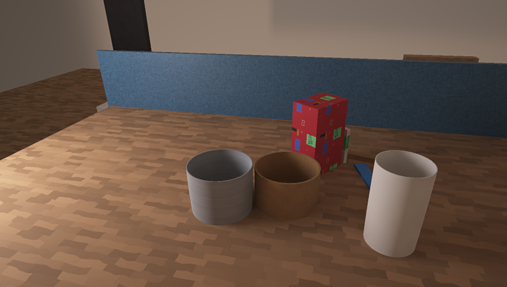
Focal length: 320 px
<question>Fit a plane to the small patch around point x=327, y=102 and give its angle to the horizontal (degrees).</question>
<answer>1</answer>
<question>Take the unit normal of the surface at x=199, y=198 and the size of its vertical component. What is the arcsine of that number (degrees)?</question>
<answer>1</answer>
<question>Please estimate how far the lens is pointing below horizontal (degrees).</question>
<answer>26</answer>
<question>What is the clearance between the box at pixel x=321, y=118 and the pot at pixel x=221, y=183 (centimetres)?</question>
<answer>15</answer>
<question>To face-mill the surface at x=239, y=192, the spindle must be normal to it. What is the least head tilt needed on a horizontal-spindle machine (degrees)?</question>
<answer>1</answer>
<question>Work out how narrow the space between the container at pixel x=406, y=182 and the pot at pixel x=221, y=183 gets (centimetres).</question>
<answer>21</answer>
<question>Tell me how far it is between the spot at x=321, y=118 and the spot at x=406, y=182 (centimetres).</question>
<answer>26</answer>
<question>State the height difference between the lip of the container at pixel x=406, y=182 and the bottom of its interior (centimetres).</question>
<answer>15</answer>
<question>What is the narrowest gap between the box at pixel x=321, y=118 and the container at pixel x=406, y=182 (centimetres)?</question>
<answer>18</answer>
